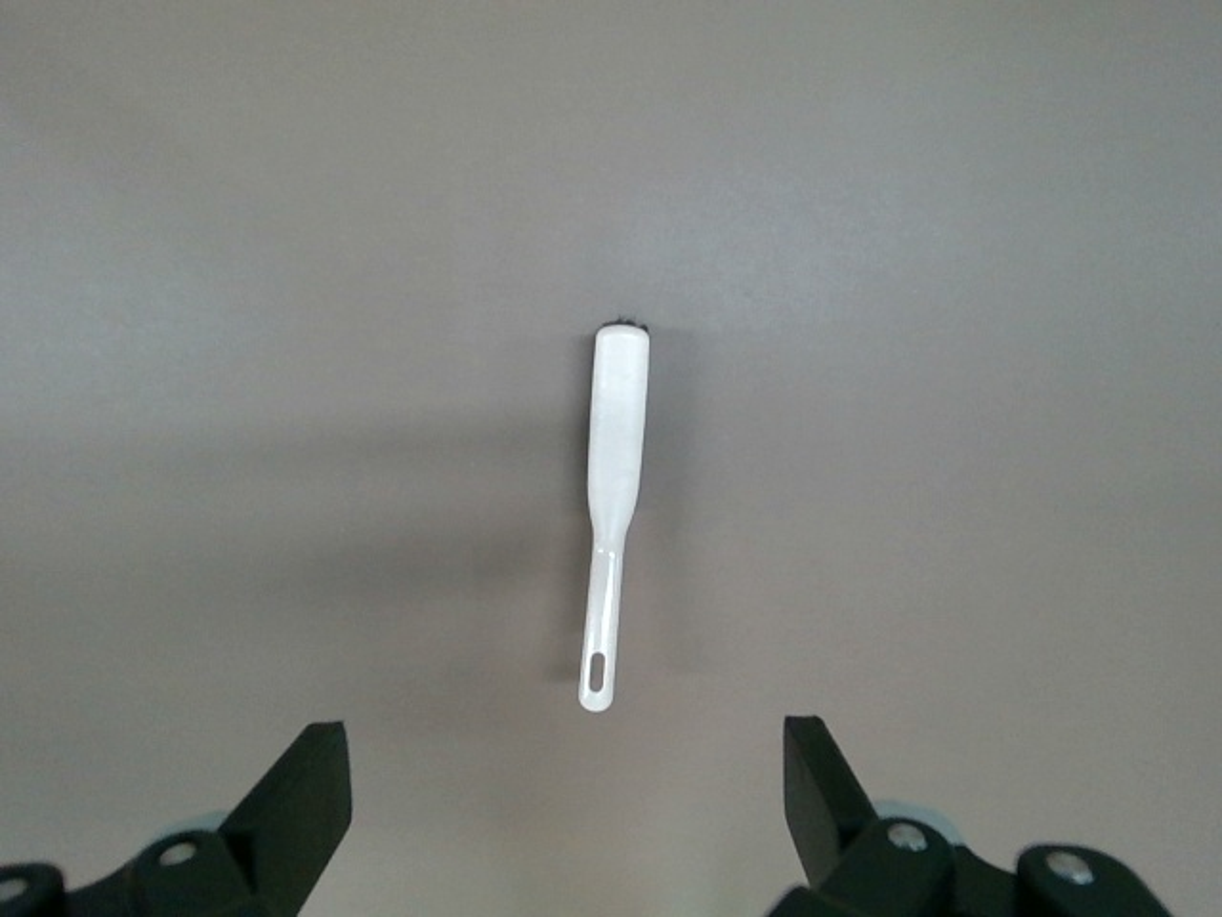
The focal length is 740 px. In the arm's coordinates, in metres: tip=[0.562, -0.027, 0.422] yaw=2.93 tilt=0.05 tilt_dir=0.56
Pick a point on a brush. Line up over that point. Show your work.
Brush: pixel (615, 480)
Going straight down, the gripper lands at: (615, 465)
Offset right in the image ≈ -0.001 m
Offset up in the image ≈ -0.011 m
Image right, in the arm's axes = (cos(yaw), sin(yaw)) = (cos(2.93), sin(2.93)) = (-0.978, 0.210)
Image up, in the arm's axes = (-sin(yaw), cos(yaw)) = (-0.210, -0.978)
Move = offset right * image right + offset up * image up = -0.001 * (-0.978, 0.210) + (-0.011) * (-0.210, -0.978) = (0.003, 0.011) m
Goal = tip + move = (0.562, -0.027) + (0.003, 0.011) = (0.565, -0.016) m
Distance to move = sqrt(0.003^2 + 0.011^2) = 0.011 m
Lined up before the move (within 0.02 m)? 0.011 < 0.02, so yes
